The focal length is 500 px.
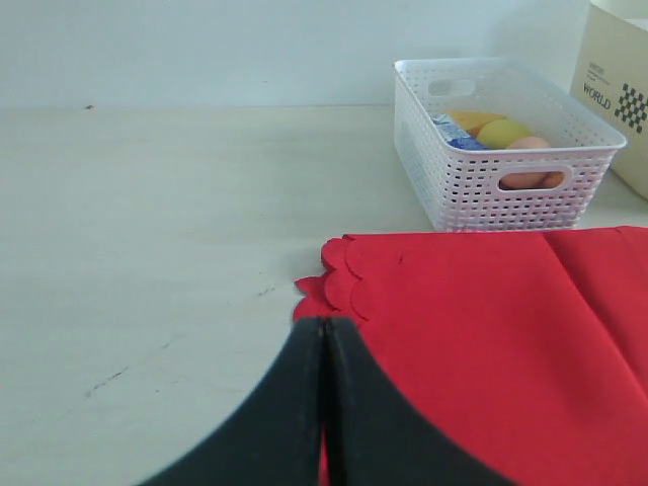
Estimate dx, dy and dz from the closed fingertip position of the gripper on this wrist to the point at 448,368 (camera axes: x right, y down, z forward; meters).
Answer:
(0.078, 0.061, 0.197)

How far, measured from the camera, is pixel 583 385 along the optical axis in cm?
30.6

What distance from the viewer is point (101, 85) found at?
63.6cm

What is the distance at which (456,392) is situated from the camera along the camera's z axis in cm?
30.2

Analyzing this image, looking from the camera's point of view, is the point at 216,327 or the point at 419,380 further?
the point at 216,327

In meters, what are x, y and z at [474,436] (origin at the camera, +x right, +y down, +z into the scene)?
(0.085, 0.120, 0.279)

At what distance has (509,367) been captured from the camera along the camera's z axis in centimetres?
31.7

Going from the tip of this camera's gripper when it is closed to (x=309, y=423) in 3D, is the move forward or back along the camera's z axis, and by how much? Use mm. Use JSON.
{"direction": "back", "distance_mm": 46}

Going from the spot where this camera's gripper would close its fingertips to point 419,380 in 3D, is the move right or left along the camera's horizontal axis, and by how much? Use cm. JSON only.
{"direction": "right", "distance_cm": 5.9}

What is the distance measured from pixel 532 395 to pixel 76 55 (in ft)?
1.997

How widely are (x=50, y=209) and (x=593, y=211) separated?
503 mm

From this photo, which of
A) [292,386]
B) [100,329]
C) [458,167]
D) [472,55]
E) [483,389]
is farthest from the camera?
[472,55]

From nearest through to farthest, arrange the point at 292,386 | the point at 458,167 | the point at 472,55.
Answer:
1. the point at 292,386
2. the point at 458,167
3. the point at 472,55

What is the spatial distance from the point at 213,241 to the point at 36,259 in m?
0.139

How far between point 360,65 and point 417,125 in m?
0.214

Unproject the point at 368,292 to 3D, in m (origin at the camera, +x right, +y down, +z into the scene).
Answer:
(0.034, 0.052, 0.364)

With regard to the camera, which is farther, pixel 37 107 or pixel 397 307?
pixel 37 107

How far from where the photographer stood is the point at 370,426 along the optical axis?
73 millimetres

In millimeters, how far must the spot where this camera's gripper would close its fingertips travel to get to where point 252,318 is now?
243

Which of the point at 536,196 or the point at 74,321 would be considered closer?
the point at 74,321

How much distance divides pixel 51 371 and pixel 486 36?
583 millimetres

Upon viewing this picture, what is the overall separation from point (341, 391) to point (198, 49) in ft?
1.979

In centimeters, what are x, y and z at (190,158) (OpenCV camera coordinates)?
(-14.3, -6.8, 54.4)

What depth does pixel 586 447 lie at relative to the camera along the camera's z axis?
0.274m

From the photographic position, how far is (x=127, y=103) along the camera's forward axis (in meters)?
0.652

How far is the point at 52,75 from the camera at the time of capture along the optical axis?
0.626 m

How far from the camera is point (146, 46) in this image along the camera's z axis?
0.610m
